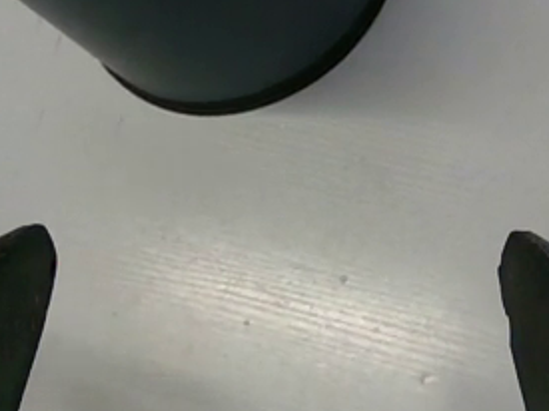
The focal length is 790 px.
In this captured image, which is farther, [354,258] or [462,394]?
[354,258]

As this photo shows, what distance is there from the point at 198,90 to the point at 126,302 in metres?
0.138

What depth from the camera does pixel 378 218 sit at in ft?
1.481

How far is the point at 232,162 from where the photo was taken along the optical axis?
19.25 inches

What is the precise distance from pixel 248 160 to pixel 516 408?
0.208 meters

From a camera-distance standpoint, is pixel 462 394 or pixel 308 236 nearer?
pixel 462 394

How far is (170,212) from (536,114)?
8.96 inches

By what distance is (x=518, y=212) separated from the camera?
0.427 meters

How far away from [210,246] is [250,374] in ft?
0.262

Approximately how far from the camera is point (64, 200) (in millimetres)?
523

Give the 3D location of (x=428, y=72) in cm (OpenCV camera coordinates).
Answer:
(9.2, -7.9, 46.0)

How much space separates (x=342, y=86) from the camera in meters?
0.476

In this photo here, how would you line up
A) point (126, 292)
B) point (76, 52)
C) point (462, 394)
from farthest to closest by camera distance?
point (76, 52)
point (126, 292)
point (462, 394)

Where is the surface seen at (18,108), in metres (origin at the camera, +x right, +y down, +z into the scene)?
(-0.179, -0.069, 0.553)

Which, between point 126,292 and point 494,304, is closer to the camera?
point 494,304

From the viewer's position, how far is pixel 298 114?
0.481 m

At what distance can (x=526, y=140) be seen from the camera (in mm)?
433

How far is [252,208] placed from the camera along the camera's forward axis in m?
0.478

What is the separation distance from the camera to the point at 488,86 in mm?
447

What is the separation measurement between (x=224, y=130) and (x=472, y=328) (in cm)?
19.3

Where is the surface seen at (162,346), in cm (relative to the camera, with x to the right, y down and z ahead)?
(-6.6, 8.3, 47.8)

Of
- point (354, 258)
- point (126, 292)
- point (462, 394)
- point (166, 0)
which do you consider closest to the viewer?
point (166, 0)

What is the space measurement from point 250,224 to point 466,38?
0.558 feet
